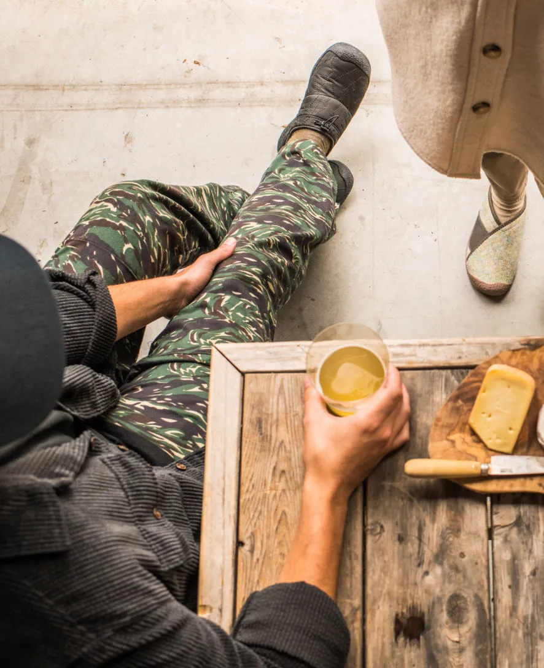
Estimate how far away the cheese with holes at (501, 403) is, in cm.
72.7
